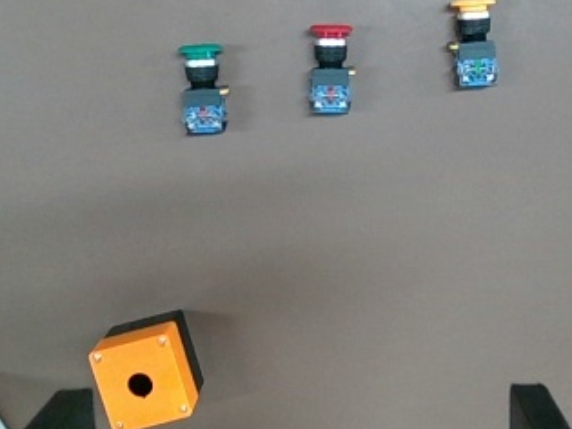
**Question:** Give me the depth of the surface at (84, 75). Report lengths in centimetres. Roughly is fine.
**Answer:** 65

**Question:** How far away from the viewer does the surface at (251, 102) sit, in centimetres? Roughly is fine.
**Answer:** 65

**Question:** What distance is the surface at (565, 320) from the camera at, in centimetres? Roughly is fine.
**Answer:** 67

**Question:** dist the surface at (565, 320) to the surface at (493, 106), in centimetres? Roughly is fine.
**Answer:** 22

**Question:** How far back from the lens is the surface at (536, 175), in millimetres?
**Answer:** 641

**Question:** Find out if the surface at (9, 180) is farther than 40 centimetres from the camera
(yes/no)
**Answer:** Yes

